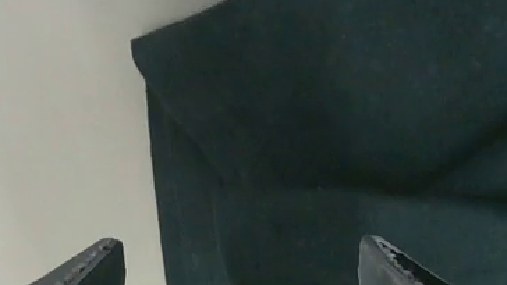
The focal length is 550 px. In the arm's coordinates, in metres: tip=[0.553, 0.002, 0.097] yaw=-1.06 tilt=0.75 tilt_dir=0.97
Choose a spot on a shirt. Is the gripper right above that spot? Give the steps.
Shirt: pixel (410, 166)
Going straight down, the gripper lands at: (307, 196)
Error right in the image ≈ 0.037 m
Error up in the image ≈ 0.015 m
Image right, in the arm's axes = (cos(yaw), sin(yaw)) = (cos(-1.06), sin(-1.06)) = (0.489, -0.872)
Image up, in the arm's axes = (-sin(yaw), cos(yaw)) = (0.872, 0.489)
Move = error right * image right + error up * image up = 0.037 * (0.489, -0.872) + 0.015 * (0.872, 0.489) = (0.031, -0.025) m
Target = tip + move = (0.553, 0.002) + (0.031, -0.025) = (0.584, -0.023) m
Length of the move = sqrt(0.031^2 + (-0.025)^2) = 0.040 m
Lined up (within 0.02 m)? 0.040 >= 0.02, so no
